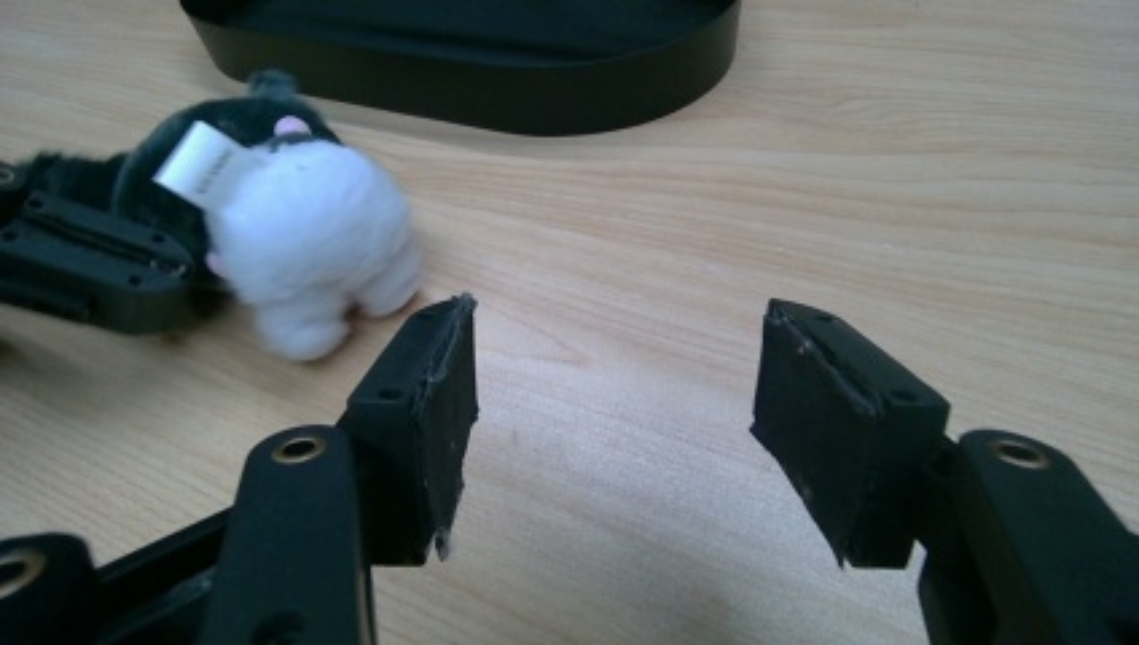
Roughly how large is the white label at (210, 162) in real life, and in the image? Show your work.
Real size ≈ 1.8 cm
Edge pixels: (185, 201), (227, 138)
Size in the image = √((227 - 185)² + (201 - 138)²) = 76 px
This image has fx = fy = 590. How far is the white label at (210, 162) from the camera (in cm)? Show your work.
Depth = focal length · real size / size in the image = 590 · 1.8 / 76 = 14.0 cm
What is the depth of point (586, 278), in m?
0.185
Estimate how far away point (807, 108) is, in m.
0.233
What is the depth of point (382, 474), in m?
0.072
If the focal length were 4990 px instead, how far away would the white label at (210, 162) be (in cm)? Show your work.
Depth = focal length · real size / size in the image = 4990 · 1.8 / 76 = 118.2 cm
